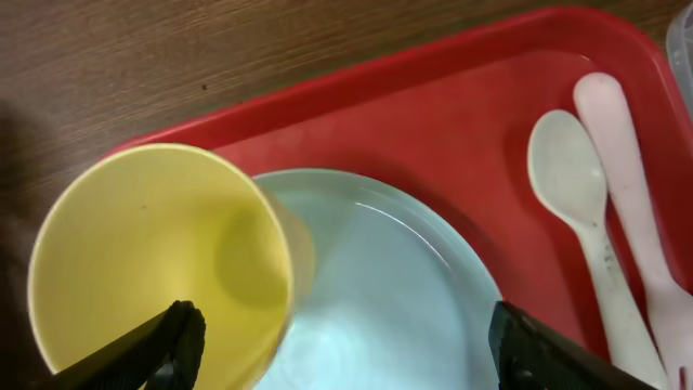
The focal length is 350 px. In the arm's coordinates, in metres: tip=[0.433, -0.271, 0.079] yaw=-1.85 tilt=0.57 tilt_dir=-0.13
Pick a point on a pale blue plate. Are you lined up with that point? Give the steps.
Pale blue plate: pixel (379, 293)
Spot straight below the gripper: (359, 280)
Gap right in the picture ≈ 0.009 m
Gap up in the picture ≈ -0.006 m
Picture right, in the arm's axes = (cos(yaw), sin(yaw)) = (cos(-1.85), sin(-1.85)) = (-0.276, -0.961)
Picture up, in the arm's axes = (-sin(yaw), cos(yaw)) = (0.961, -0.276)
Move = gap right × picture right + gap up × picture up = 0.009 × (-0.276, -0.961) + (-0.006) × (0.961, -0.276) = (-0.008, -0.007) m
New position = tip + move = (0.433, -0.271) + (-0.008, -0.007) = (0.425, -0.278) m
Length of the move = √((-0.008)² + (-0.007)²) = 0.011 m
Lined up (within 0.02 m)? 0.011 < 0.02, so yes
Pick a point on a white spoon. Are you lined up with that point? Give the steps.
White spoon: pixel (574, 206)
Spot straight below the gripper: (359, 280)
Gap right in the picture ≈ 0.098 m
Gap up in the picture ≈ 0.036 m
Picture right, in the arm's axes = (cos(yaw), sin(yaw)) = (cos(-1.85), sin(-1.85)) = (-0.276, -0.961)
Picture up, in the arm's axes = (-sin(yaw), cos(yaw)) = (0.961, -0.276)
Move = gap right × picture right + gap up × picture up = 0.098 × (-0.276, -0.961) + 0.036 × (0.961, -0.276) = (0.008, -0.104) m
New position = tip + move = (0.433, -0.271) + (0.008, -0.104) = (0.441, -0.375) m
Length of the move = √(0.008² + (-0.104)²) = 0.104 m
Lined up (within 0.02 m)? 0.104 ≥ 0.02, so no
